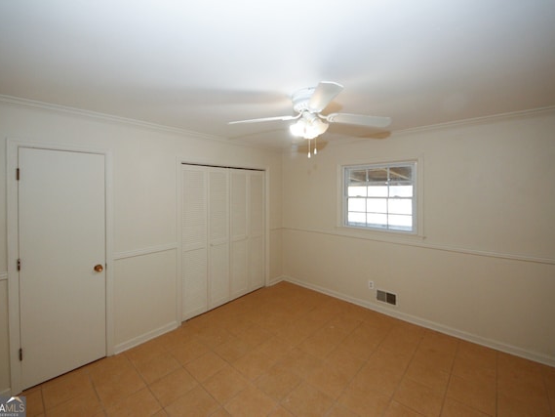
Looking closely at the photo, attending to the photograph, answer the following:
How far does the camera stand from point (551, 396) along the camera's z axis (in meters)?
2.05

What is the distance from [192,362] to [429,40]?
125 inches

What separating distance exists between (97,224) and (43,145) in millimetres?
804

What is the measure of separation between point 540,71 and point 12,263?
4213 millimetres

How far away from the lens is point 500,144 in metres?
2.58

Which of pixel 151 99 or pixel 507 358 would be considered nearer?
pixel 151 99

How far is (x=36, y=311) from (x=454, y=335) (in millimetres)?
4320

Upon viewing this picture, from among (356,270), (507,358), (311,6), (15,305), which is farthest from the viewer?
(356,270)

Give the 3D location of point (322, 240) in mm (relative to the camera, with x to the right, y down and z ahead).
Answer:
(752, 543, 4094)

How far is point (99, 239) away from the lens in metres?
2.45

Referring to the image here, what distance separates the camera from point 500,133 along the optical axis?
8.45 ft

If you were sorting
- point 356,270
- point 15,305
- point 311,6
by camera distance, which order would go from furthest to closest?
point 356,270, point 15,305, point 311,6

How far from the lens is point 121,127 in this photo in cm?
256

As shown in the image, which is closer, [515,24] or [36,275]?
[515,24]

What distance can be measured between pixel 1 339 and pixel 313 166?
158 inches

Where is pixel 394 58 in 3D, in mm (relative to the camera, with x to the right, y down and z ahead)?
(702, -901, 1466)

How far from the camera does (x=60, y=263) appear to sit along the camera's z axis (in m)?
2.24

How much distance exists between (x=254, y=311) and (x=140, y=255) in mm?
1708

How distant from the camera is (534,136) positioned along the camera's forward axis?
2.42m

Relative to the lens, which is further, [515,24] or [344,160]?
[344,160]

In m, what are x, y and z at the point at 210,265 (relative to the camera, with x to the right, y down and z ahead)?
(-0.98, 0.82, 3.52)

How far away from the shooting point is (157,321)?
9.58 ft

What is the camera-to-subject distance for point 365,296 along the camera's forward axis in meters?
3.61
